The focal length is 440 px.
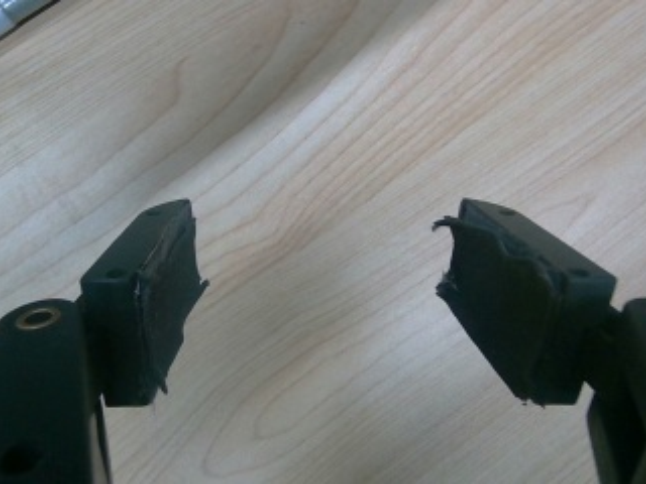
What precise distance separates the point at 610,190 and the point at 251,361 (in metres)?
0.15

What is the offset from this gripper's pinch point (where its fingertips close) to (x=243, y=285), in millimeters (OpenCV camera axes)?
(-27, 20, 50)

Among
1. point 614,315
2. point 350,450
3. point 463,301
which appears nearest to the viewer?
point 614,315

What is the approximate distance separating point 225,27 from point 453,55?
90mm

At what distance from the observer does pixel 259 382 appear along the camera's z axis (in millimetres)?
155

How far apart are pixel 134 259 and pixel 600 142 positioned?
0.18m

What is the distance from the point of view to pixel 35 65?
0.16 m

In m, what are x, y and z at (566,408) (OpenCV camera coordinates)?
(0.088, 0.061, 0.164)

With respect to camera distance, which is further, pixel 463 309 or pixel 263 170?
pixel 263 170

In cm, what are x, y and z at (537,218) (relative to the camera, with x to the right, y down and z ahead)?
(8.1, -0.9, 17.1)

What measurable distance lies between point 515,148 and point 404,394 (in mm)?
102

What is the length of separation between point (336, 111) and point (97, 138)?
90 mm

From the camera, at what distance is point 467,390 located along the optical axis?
16.2cm

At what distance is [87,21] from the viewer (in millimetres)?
162

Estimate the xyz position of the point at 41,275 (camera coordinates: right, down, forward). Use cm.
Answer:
(-10.2, 1.2, 15.1)

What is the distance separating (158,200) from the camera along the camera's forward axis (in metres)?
0.16

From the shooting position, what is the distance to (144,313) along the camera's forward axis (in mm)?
75

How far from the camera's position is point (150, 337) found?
3.03 inches

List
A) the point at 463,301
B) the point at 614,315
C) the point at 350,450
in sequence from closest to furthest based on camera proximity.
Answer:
the point at 614,315
the point at 463,301
the point at 350,450

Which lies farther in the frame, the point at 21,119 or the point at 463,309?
the point at 21,119

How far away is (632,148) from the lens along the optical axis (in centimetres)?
17.8

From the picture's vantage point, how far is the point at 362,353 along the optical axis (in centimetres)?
16.0

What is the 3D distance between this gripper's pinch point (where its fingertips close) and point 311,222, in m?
0.06

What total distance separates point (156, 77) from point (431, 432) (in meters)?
0.17

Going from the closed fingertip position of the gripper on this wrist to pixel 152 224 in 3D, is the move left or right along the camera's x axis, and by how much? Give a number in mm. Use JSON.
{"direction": "left", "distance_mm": 35}

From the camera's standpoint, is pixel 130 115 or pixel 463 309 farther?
pixel 130 115

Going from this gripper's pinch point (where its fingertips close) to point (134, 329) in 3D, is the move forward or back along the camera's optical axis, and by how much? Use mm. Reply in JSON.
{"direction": "back", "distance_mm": 33}
